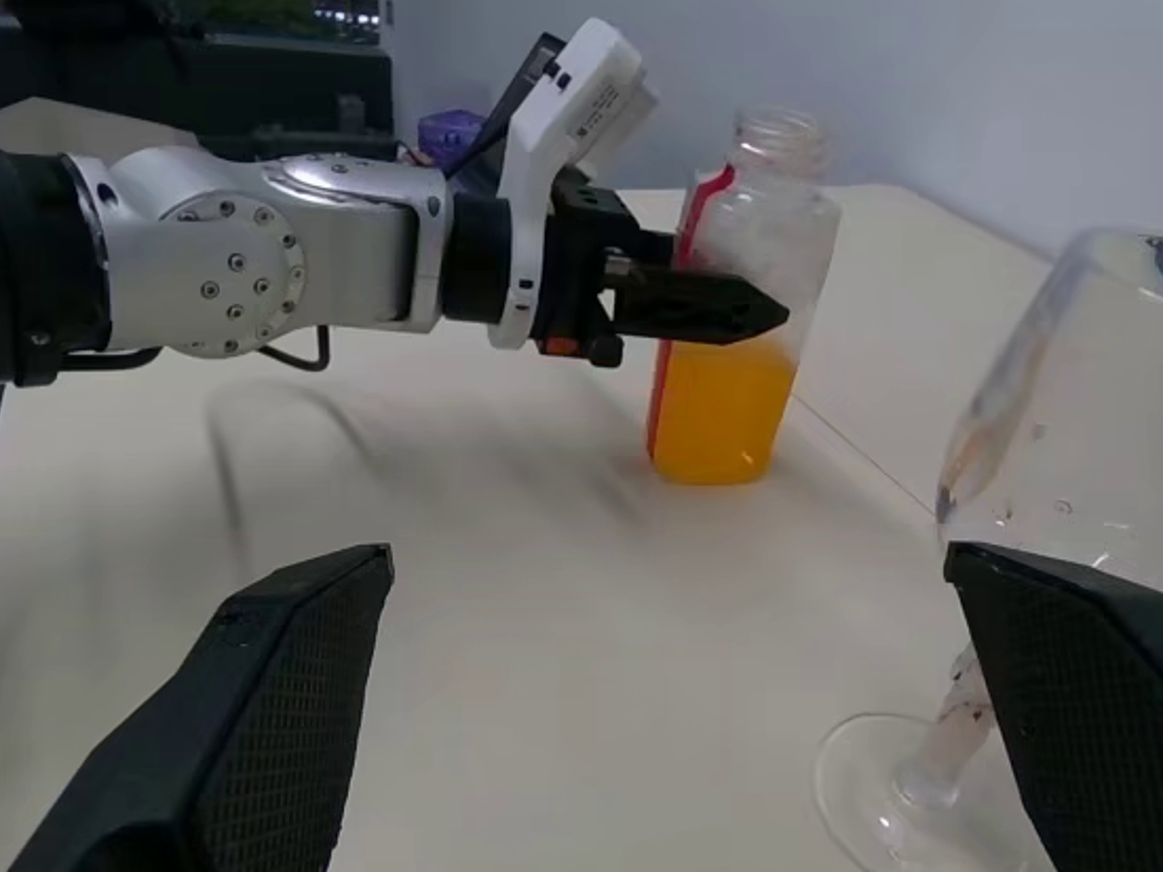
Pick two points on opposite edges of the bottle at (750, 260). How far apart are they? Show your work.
Real size ≈ 15.7 cm
Endpoints: (695, 482), (788, 111)
Size in the image = √((788 - 695)² + (482 - 111)²) = 382 px
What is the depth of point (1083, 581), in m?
0.08
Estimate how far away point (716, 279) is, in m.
0.31
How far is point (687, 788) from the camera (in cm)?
25.2
